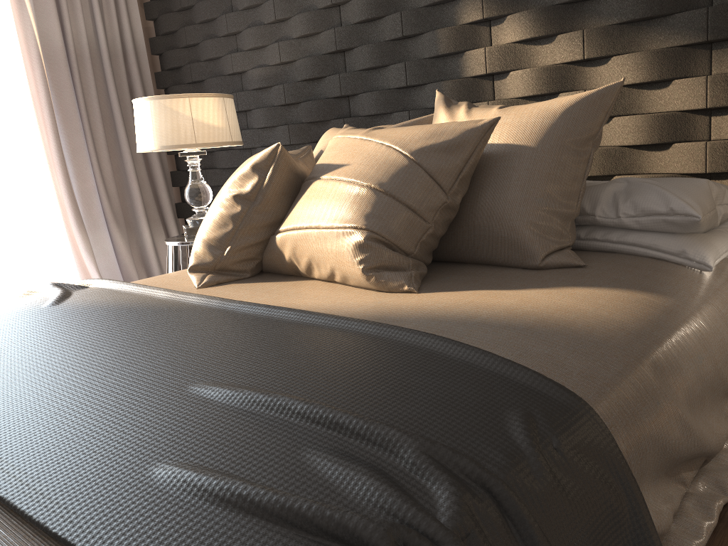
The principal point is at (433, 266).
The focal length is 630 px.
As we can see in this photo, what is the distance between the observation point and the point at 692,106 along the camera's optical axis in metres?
1.97

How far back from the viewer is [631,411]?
3.28ft

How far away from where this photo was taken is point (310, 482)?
692 millimetres

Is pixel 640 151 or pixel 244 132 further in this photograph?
pixel 244 132

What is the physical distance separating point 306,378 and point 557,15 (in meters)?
1.75

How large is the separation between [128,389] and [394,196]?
0.78 meters

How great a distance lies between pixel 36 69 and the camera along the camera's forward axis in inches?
129

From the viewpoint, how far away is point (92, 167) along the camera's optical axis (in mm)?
3557

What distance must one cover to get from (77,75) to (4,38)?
0.37 metres

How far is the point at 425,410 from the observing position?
0.84 metres

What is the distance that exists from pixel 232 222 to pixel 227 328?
1.97ft

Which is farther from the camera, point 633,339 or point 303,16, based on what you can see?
point 303,16

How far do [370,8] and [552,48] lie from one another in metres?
0.88

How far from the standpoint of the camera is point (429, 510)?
66 centimetres

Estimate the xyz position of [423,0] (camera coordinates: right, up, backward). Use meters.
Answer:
(-0.04, 1.07, -2.52)

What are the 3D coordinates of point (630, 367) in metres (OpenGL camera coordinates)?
(0.34, -0.17, -1.08)

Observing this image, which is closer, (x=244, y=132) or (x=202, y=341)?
(x=202, y=341)

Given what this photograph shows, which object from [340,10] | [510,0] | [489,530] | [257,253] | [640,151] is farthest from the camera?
[340,10]

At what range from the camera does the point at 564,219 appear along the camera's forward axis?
1.64 m

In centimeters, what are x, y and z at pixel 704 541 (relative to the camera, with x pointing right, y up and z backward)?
(45, -46, -104)

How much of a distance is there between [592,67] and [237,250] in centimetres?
135

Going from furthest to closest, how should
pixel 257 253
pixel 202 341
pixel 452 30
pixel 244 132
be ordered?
pixel 244 132
pixel 452 30
pixel 257 253
pixel 202 341

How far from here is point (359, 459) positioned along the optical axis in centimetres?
73
